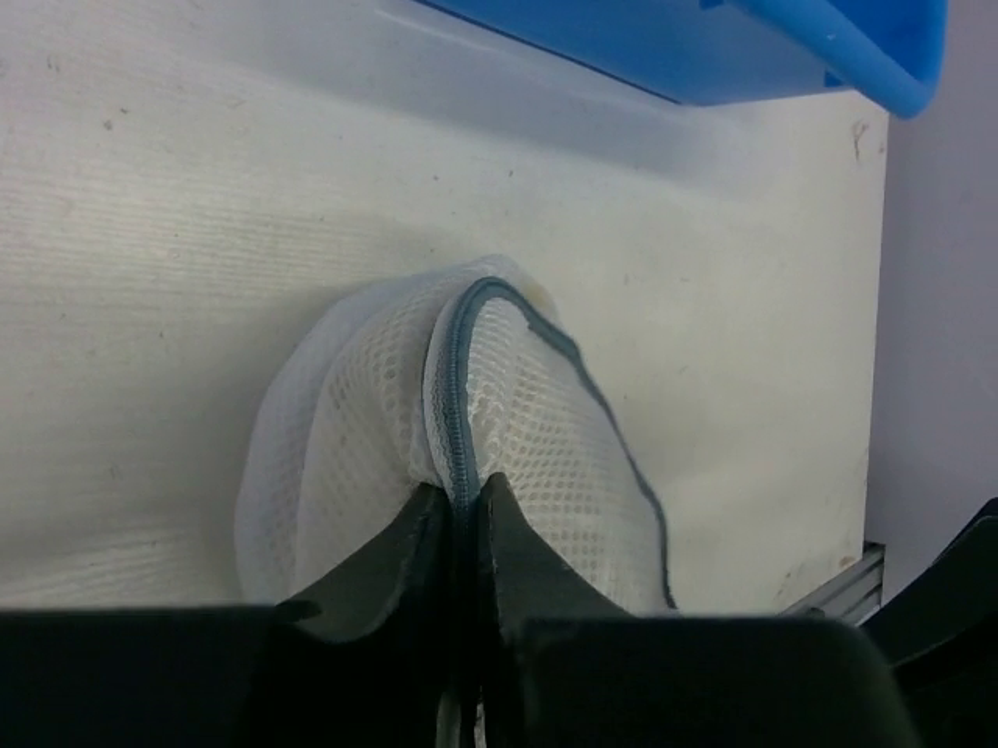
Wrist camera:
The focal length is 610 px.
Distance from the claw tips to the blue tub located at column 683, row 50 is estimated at 0.220 metres.
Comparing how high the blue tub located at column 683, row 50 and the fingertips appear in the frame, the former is higher.
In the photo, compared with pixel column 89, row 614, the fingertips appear higher.
